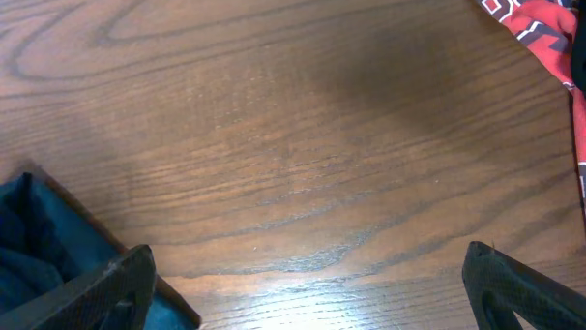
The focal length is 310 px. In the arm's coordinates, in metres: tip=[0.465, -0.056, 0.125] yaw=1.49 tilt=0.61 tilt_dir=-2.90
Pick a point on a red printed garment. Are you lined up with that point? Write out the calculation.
Red printed garment: at (532, 6)
Spot straight below the gripper: (347, 231)
Offset right in the image ≈ 0.120 m
Offset up in the image ≈ 0.143 m
Image right, in the arm's axes = (cos(yaw), sin(yaw)) = (cos(1.49), sin(1.49)) = (0.081, 0.997)
Image up, in the arm's axes = (-sin(yaw), cos(yaw)) = (-0.997, 0.081)
Move = offset right * image right + offset up * image up = 0.120 * (0.081, 0.997) + 0.143 * (-0.997, 0.081) = (-0.133, 0.131) m
Target = tip + move = (0.465, -0.056) + (-0.133, 0.131) = (0.332, 0.075) m
Length of the move = sqrt((-0.133)^2 + 0.131^2) = 0.187 m
Lined up (within 0.02 m)? 0.187 >= 0.02, so no
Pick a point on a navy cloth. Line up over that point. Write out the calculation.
Navy cloth: at (54, 248)
Spot straight below the gripper: (347, 231)
Offset right in the image ≈ -0.256 m
Offset up in the image ≈ -0.023 m
Image right, in the arm's axes = (cos(yaw), sin(yaw)) = (cos(1.49), sin(1.49)) = (0.081, 0.997)
Image up, in the arm's axes = (-sin(yaw), cos(yaw)) = (-0.997, 0.081)
Move = offset right * image right + offset up * image up = -0.256 * (0.081, 0.997) + (-0.023) * (-0.997, 0.081) = (0.002, -0.257) m
Target = tip + move = (0.465, -0.056) + (0.002, -0.257) = (0.467, -0.313) m
Length of the move = sqrt(0.002^2 + (-0.257)^2) = 0.257 m
Lined up before the move (within 0.02 m)? 0.257 >= 0.02, so no
